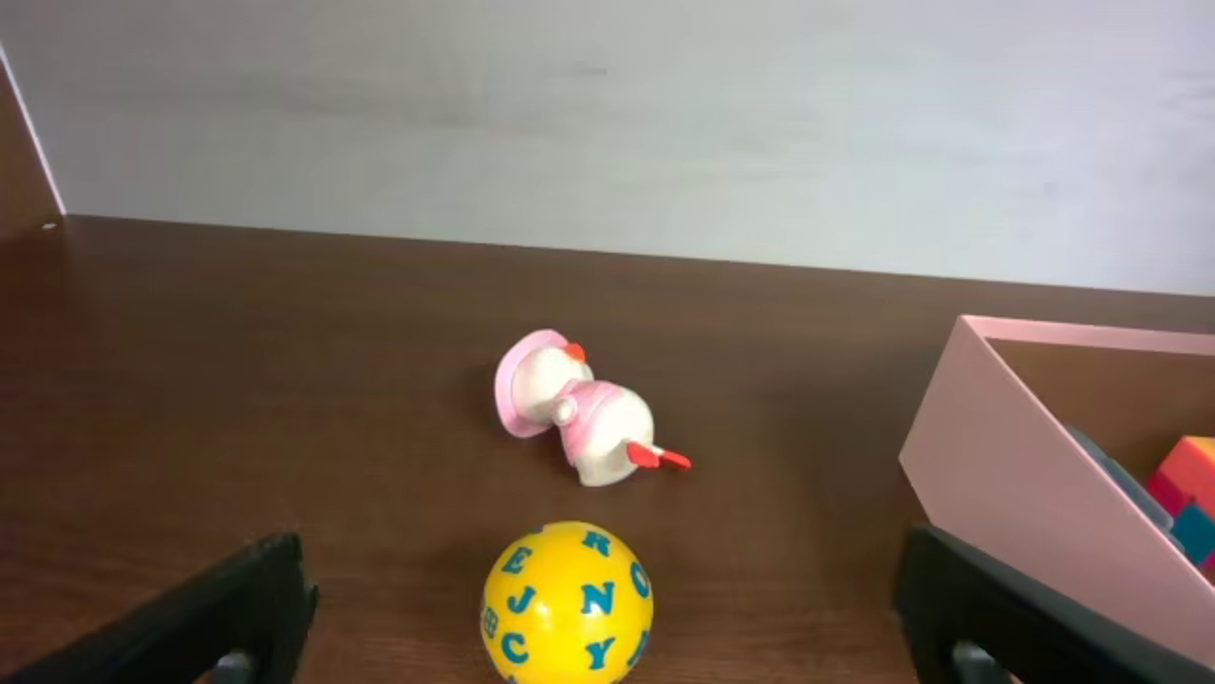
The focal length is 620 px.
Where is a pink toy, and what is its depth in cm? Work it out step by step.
Pixel: (551, 392)
Edges: (506, 357), (637, 467)
Size in pixels = sqrt((637 - 506)^2 + (467 - 357)^2) = 171 px
Actual size ≈ 10.0 cm
Distance from the camera = focal length * actual size / size in pixels = 620 * 10.0 / 171 = 36.3 cm
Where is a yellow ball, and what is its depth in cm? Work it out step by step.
Pixel: (566, 601)
Edges: (483, 603), (652, 603)
Size in pixels = 652 - 483 = 169 px
Actual size ≈ 6.5 cm
Distance from the camera = focal length * actual size / size in pixels = 620 * 6.5 / 169 = 23.8 cm
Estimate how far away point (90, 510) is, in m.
0.30
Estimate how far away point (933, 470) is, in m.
0.34
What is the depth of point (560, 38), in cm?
52.6
